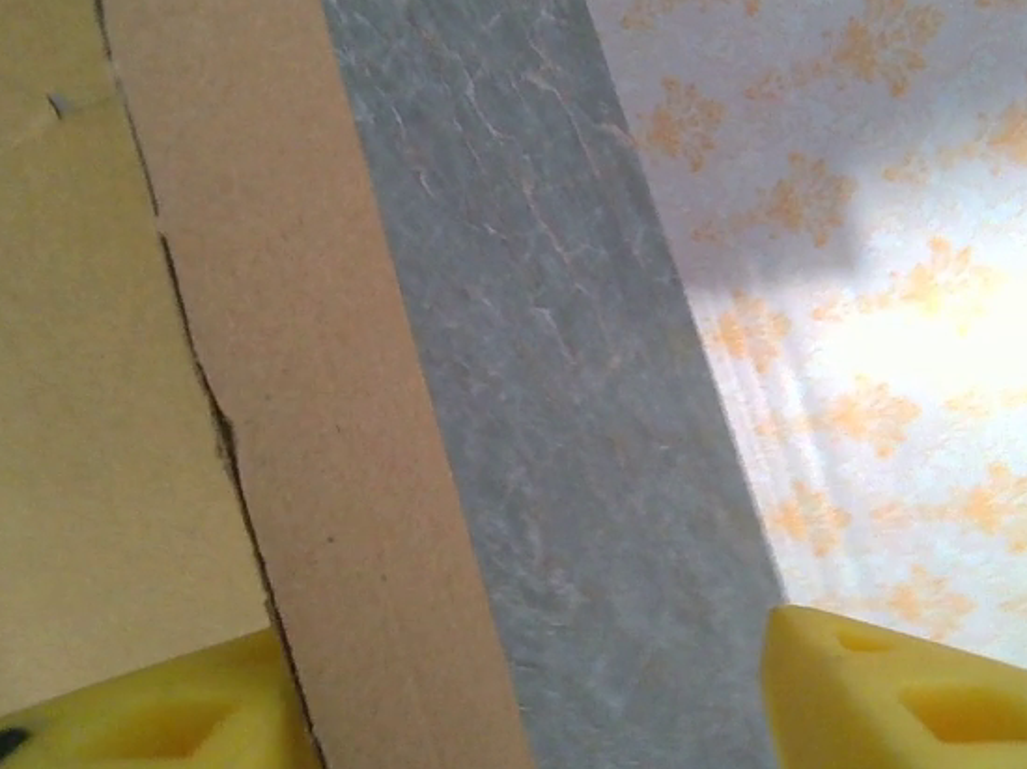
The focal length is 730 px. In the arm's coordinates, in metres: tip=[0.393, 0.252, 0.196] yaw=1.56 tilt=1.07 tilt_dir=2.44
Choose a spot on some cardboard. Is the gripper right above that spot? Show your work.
Cardboard: at (103, 560)
Going straight down, the gripper lands at: (82, 610)
Offset right in the image ≈ -0.028 m, after correcting for the viewing angle (in raw pixels, the point is right of the landing spot)
Offset up in the image ≈ 0.011 m
Image right, in the arm's axes = (cos(yaw), sin(yaw)) = (cos(1.56), sin(1.56)) = (0.011, 1.000)
Image up, in the arm's axes = (-sin(yaw), cos(yaw)) = (-1.000, 0.011)
Move = offset right × image right + offset up × image up = -0.028 × (0.011, 1.000) + 0.011 × (-1.000, 0.011) = (-0.011, -0.028) m
Target = tip + move = (0.393, 0.252) + (-0.011, -0.028) = (0.382, 0.224) m
Length of the move = √((-0.011)² + (-0.028)²) = 0.030 m
Lined up (within 0.02 m)? 0.030 ≥ 0.02, so no
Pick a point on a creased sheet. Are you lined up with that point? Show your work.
Creased sheet: at (887, 116)
Going straight down, the gripper lands at: (82, 610)
Offset right in the image ≈ 0.306 m
Offset up in the image ≈ 0.256 m
Image right, in the arm's axes = (cos(yaw), sin(yaw)) = (cos(1.56), sin(1.56)) = (0.011, 1.000)
Image up, in the arm's axes = (-sin(yaw), cos(yaw)) = (-1.000, 0.011)
Move = offset right × image right + offset up × image up = 0.306 × (0.011, 1.000) + 0.256 × (-1.000, 0.011) = (-0.253, 0.309) m
Target = tip + move = (0.393, 0.252) + (-0.253, 0.309) = (0.140, 0.561) m
Length of the move = √((-0.253)² + 0.309²) = 0.399 m
Lined up (within 0.02 m)? 0.399 ≥ 0.02, so no
